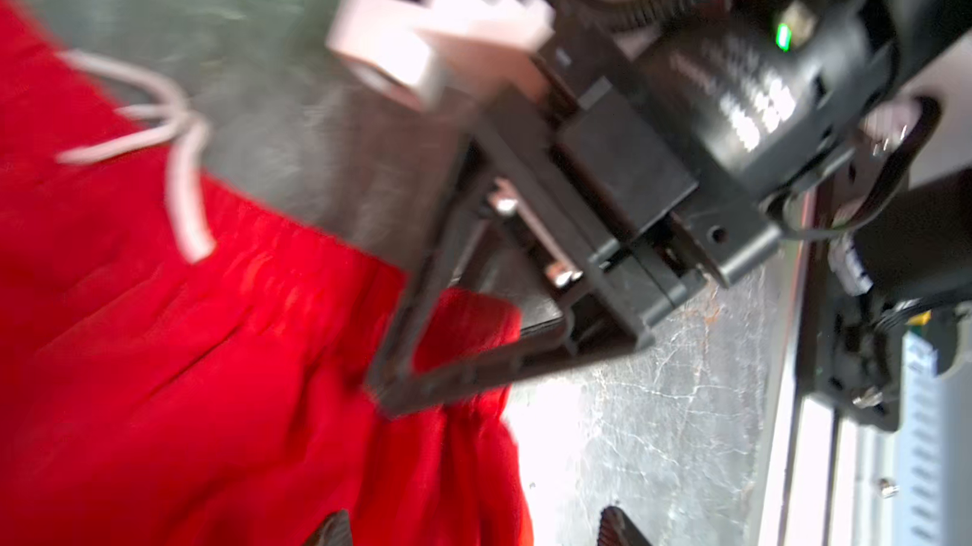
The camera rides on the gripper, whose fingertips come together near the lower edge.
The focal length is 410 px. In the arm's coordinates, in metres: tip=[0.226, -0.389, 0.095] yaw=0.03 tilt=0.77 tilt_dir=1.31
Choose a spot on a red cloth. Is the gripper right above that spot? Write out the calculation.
Red cloth: at (142, 424)
Where the gripper would land: (424, 489)
Error right in the image ≈ -0.096 m
Error up in the image ≈ 0.024 m
Image right, in the arm's axes = (cos(yaw), sin(yaw)) = (cos(0.03), sin(0.03)) = (1.000, 0.030)
Image up, in the arm's axes = (-sin(yaw), cos(yaw)) = (-0.030, 1.000)
Move = error right × image right + error up × image up = -0.096 × (1.000, 0.030) + 0.024 × (-0.030, 1.000) = (-0.097, 0.021) m
Goal = tip + move = (0.226, -0.389) + (-0.097, 0.021) = (0.129, -0.368) m
Distance to move = √((-0.097)² + 0.021²) = 0.099 m
Lined up (within 0.02 m)? 0.099 ≥ 0.02, so no
